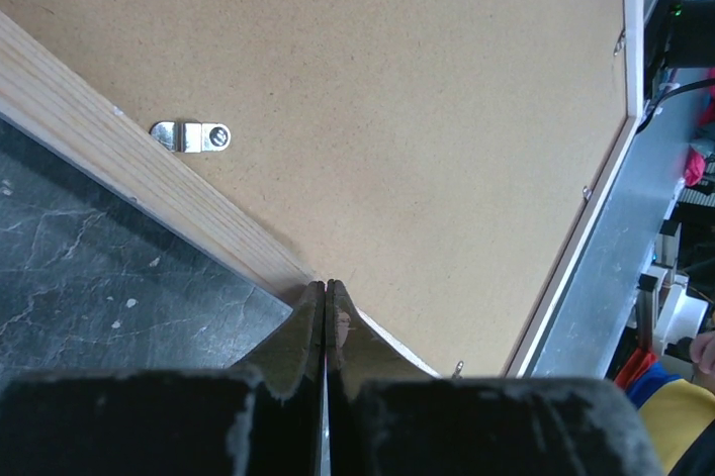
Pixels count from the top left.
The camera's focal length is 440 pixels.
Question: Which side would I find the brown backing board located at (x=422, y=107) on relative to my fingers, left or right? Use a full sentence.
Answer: To line up with the brown backing board located at (x=422, y=107), the gripper must shift right.

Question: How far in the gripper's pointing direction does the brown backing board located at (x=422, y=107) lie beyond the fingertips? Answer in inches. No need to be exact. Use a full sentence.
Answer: In the gripper's forward direction, the gap from the tips to the brown backing board located at (x=422, y=107) measures 3 inches.

